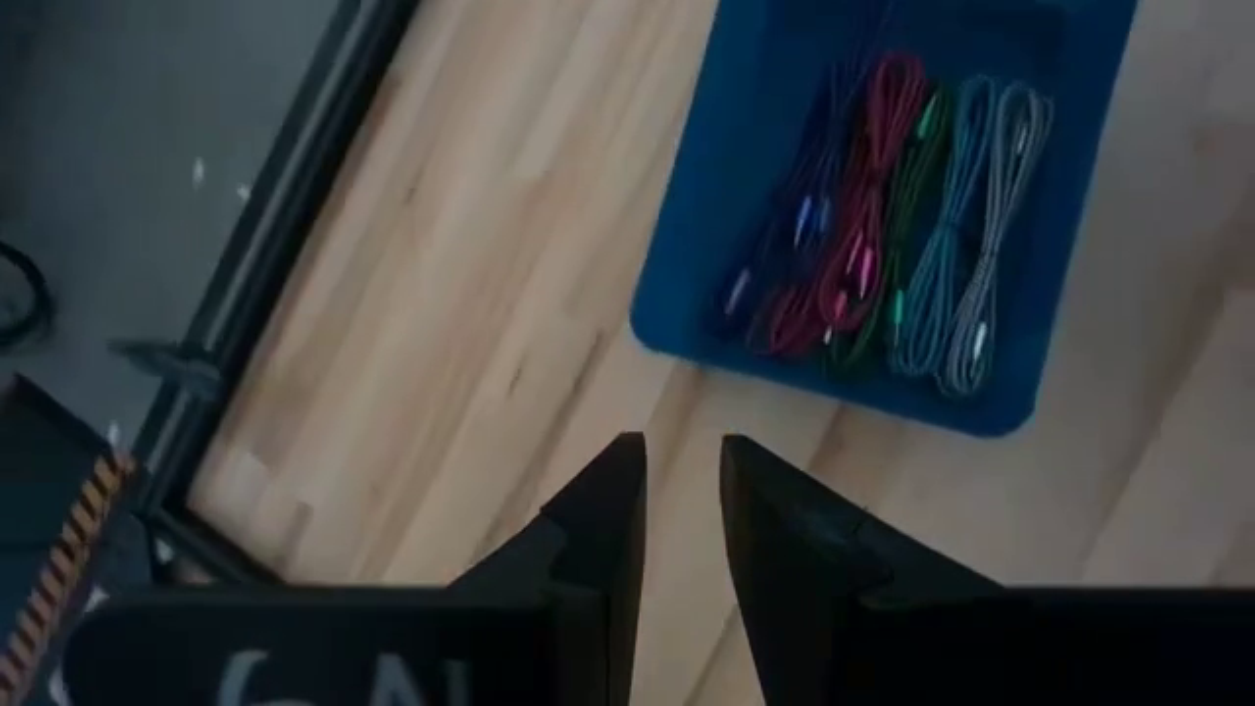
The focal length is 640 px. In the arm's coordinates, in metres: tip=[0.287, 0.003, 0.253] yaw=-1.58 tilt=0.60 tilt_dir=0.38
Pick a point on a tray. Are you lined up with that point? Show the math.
Tray: pixel (1048, 42)
Going straight down, the gripper lands at: (770, 483)
Gap right in the picture ≈ 0.163 m
Gap up in the picture ≈ 0.237 m
Picture right, in the arm's axes = (cos(yaw), sin(yaw)) = (cos(-1.58), sin(-1.58)) = (-0.009, -1.000)
Picture up, in the arm's axes = (-sin(yaw), cos(yaw)) = (1.000, -0.009)
Move = gap right × picture right + gap up × picture up = 0.163 × (-0.009, -1.000) + 0.237 × (1.000, -0.009) = (0.236, -0.165) m
Goal = tip + move = (0.287, 0.003) + (0.236, -0.165) = (0.523, -0.162) m
Distance to move = √(0.236² + (-0.165)²) = 0.288 m
Lined up (within 0.02 m)? 0.288 ≥ 0.02, so no
